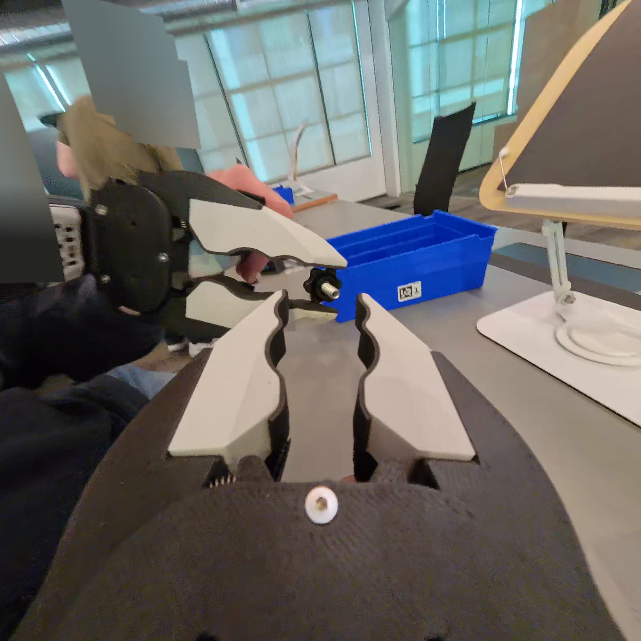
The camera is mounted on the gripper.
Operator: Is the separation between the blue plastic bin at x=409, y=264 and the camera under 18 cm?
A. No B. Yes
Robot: A.
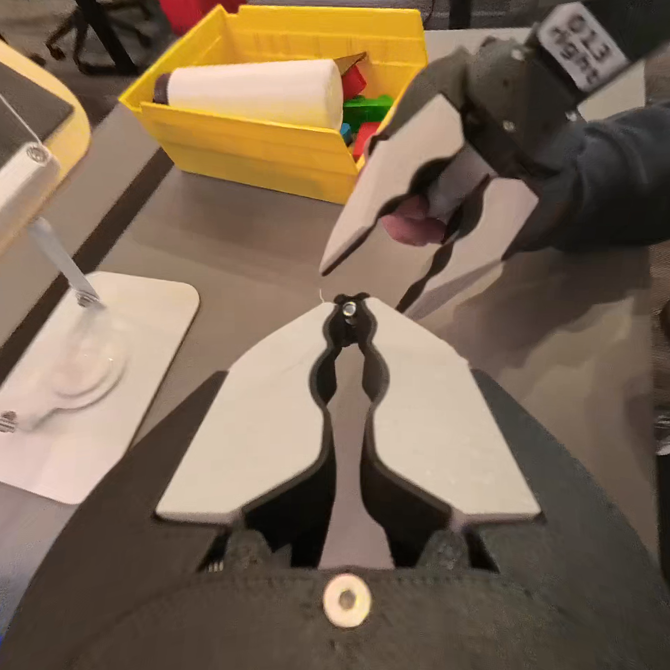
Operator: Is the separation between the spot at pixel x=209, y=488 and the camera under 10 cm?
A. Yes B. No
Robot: A.
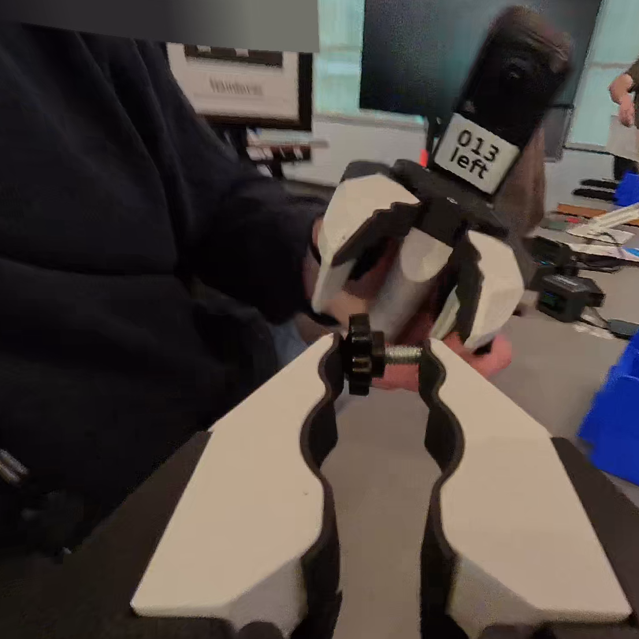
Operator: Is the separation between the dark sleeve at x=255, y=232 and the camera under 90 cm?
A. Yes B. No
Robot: A.
